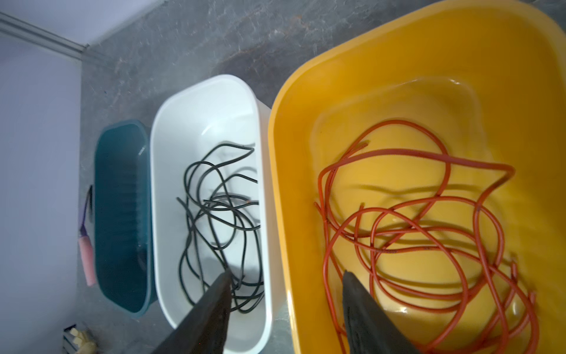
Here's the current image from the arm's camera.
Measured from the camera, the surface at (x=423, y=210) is 6.5in away.
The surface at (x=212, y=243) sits 11.0in from the camera.
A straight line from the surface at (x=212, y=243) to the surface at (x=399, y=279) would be 9.0in long.
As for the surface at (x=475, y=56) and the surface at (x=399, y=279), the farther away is the surface at (x=399, y=279).
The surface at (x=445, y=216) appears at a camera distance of 6.2in.
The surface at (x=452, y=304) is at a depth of 6.1in.
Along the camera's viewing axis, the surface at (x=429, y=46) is 5.1in out.
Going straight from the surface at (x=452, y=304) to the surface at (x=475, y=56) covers 6.7in.
